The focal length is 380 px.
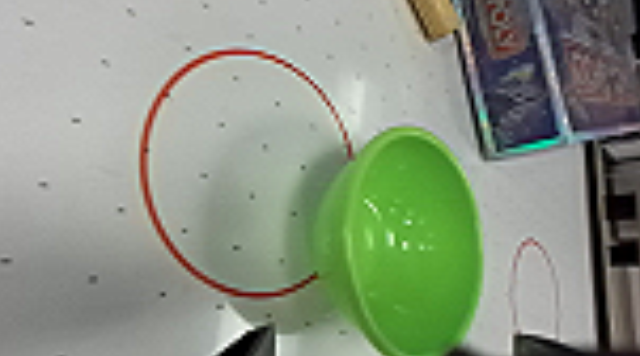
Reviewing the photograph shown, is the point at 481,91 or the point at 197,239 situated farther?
the point at 481,91

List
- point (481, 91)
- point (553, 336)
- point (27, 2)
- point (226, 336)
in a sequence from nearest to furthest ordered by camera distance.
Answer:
point (27, 2), point (226, 336), point (481, 91), point (553, 336)

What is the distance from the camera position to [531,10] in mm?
312

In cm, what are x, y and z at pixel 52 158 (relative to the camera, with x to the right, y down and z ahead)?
(-9.2, -0.7, 13.6)

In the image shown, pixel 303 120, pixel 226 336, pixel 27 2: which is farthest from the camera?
pixel 303 120

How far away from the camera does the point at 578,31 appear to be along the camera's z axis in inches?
15.17

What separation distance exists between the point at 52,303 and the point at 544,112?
340mm

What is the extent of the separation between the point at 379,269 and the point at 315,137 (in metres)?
0.086

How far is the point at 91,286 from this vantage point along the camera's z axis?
0.451 ft

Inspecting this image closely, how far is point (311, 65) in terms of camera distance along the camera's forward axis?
8.88 inches

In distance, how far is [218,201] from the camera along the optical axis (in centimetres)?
17.3

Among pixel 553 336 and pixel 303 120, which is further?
pixel 553 336

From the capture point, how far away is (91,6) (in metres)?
0.150

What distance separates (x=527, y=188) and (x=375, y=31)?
264mm

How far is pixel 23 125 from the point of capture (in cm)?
13.2

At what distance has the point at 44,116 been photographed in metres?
0.136

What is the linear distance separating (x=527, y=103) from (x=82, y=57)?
0.314 metres

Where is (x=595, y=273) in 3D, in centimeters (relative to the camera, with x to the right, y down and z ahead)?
(38.3, 13.3, 52.4)

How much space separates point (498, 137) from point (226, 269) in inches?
10.53

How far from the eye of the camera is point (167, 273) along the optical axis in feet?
0.509

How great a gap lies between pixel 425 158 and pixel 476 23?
199 millimetres

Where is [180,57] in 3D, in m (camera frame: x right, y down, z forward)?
(-0.062, -0.053, 0.171)

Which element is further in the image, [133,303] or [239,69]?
[239,69]
